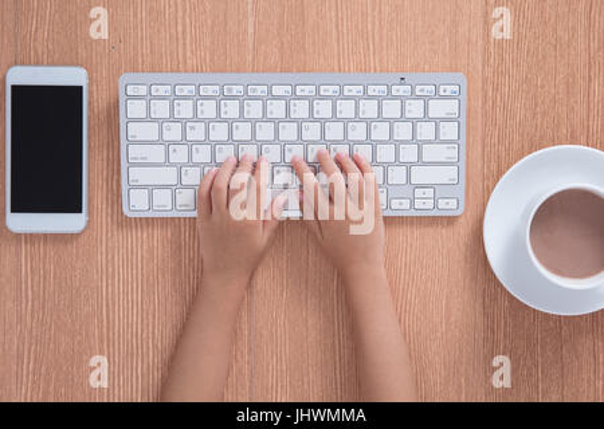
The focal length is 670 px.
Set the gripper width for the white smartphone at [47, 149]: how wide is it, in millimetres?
67
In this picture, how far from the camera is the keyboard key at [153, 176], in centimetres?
55.0
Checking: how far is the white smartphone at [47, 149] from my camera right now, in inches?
21.7
